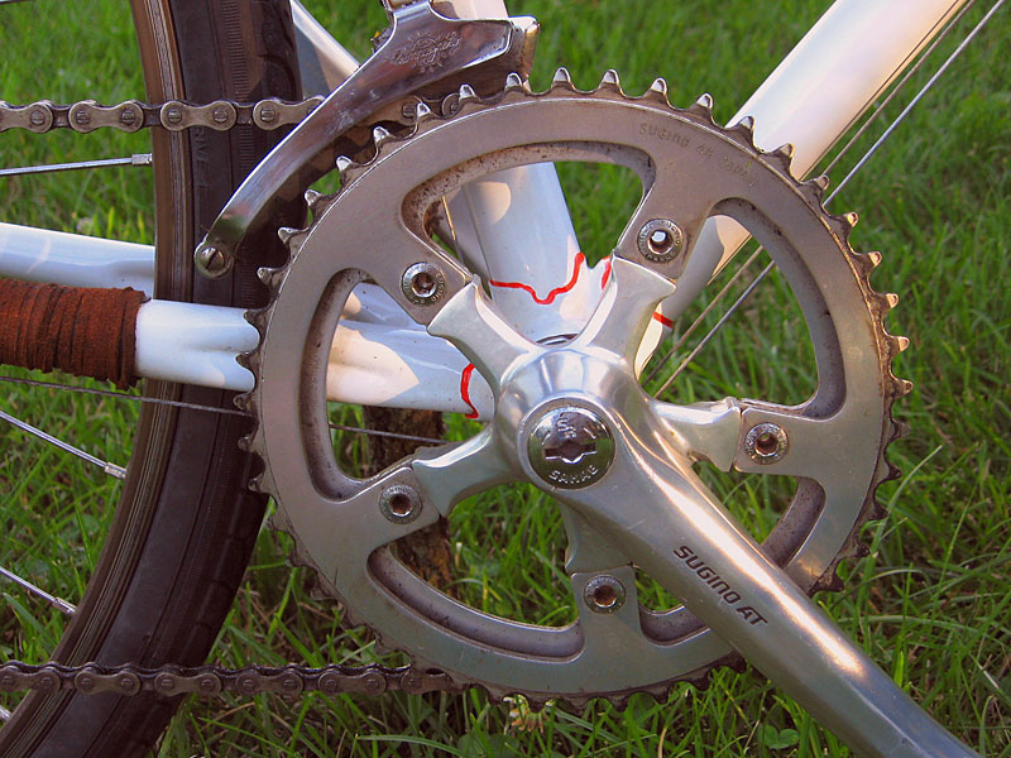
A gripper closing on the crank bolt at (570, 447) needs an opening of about 2 cm.
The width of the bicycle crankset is 18 cm.
